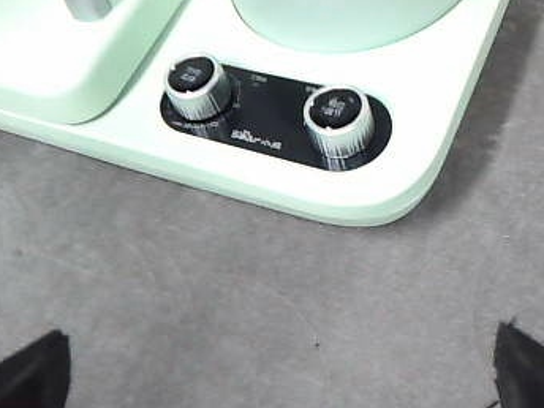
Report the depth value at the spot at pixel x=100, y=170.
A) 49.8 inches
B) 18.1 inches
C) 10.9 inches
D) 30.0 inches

B

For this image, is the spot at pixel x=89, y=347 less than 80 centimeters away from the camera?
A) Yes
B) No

A

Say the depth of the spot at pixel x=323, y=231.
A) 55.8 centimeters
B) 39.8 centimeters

B

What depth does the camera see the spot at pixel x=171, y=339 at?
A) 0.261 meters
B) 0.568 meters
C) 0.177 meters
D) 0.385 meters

D

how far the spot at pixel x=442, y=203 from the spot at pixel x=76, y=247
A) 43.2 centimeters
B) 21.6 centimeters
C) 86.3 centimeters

B

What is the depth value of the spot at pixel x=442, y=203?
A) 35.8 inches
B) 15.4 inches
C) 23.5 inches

B

